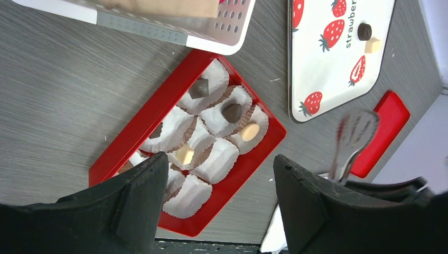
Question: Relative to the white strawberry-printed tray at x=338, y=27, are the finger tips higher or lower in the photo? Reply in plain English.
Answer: In the photo, the finger tips appear lower than the white strawberry-printed tray at x=338, y=27.

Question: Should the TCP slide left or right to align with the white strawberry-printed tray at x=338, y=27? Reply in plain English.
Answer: To line up with the white strawberry-printed tray at x=338, y=27, the gripper must shift right.

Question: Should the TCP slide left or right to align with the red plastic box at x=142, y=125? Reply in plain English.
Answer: To line up with the red plastic box at x=142, y=125, the gripper must shift left.

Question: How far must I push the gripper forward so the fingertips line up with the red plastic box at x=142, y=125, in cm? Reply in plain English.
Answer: The along-axis distance from the fingertips to the red plastic box at x=142, y=125 works out to 10.5 cm.

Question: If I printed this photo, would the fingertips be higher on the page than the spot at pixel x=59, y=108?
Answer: No.

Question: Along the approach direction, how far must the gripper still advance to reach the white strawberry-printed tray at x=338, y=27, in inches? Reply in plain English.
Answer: Depth-wise, along the approach, the white strawberry-printed tray at x=338, y=27 lies in front of the fingers by 13.0 in.

